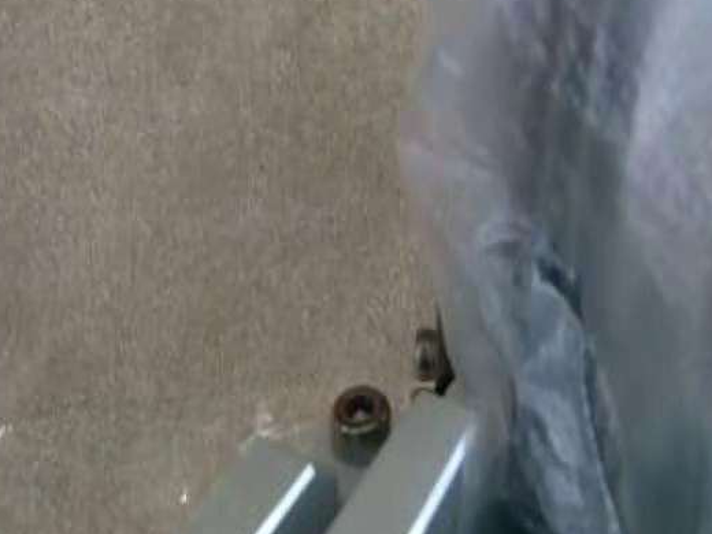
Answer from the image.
From this vantage point, how far off is the spot at 4,52? [centimetres] Tell me briefly.
Answer: 39.7 cm.
What is the true 3D distance from the spot at 128,401 to the spot at 256,88? [centimetres] Tell me briefly.
Answer: That's roughly 14.9 cm.
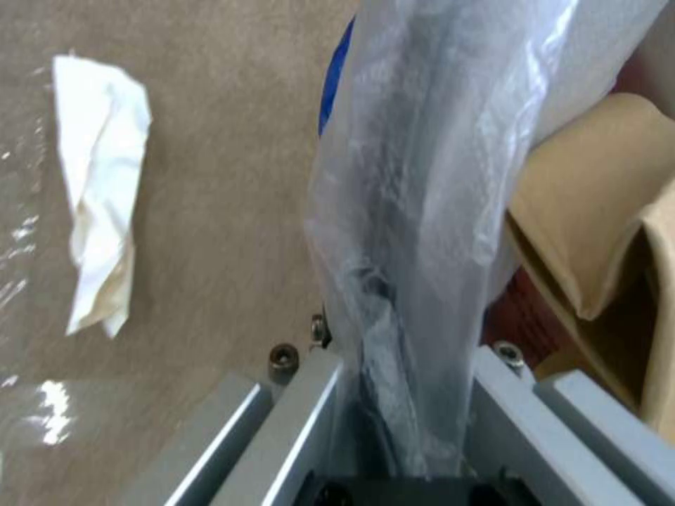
From this vantage point, how far off is the spot at 47,105? [centimetres] Tell me briefly.
Answer: 36.6 cm.
What is the true 3D distance from the spot at 47,105 to the spot at 191,76? [centimetres] Tell me briefly.
Answer: That's roughly 15.0 cm.
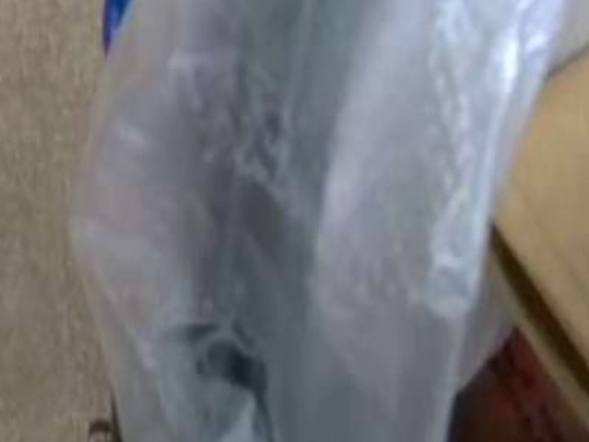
From this vantage point, how far off is the spot at 41,75? [centimetres] Tell me briefly.
Answer: 40.5 cm.
What is the true 3D distance from the spot at 56,266 to the spot at 68,127? [centimetres] Tell me briefly.
Answer: That's roughly 6.3 cm.
